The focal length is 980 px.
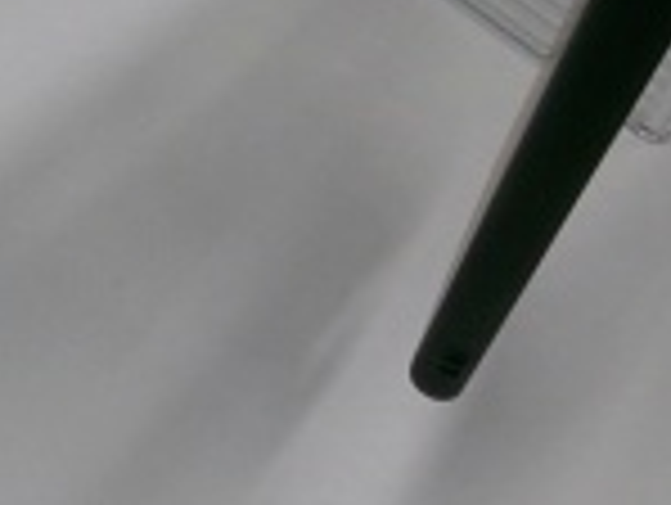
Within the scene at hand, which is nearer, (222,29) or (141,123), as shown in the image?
(141,123)

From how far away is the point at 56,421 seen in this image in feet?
0.75

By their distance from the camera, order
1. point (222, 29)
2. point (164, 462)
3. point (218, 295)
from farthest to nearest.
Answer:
point (222, 29), point (218, 295), point (164, 462)

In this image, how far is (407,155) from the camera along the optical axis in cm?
30.1

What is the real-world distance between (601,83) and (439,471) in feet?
0.45

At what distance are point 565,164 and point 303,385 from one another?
0.12 metres

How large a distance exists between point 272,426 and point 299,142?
90mm

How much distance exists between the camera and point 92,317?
9.67 inches

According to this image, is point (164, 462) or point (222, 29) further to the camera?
point (222, 29)

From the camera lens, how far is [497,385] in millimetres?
269

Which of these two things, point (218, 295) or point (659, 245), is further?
point (659, 245)

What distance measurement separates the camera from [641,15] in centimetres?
13.5

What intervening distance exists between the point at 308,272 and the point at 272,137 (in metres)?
0.04

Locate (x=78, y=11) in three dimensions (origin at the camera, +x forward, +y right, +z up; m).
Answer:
(0.293, -0.077, 0.072)

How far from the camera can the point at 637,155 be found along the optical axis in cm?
32.9

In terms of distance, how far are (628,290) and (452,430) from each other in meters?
0.08

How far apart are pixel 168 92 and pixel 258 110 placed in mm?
27

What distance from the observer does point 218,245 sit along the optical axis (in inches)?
10.49

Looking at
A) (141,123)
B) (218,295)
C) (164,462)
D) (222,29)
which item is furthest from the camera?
(222,29)

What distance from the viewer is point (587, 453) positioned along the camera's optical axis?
26.7 cm

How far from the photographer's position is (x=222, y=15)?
0.31m

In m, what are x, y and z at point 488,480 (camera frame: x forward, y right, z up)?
(0.255, 0.040, -0.060)

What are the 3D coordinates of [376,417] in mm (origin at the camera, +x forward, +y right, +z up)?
(254, 10, -43)
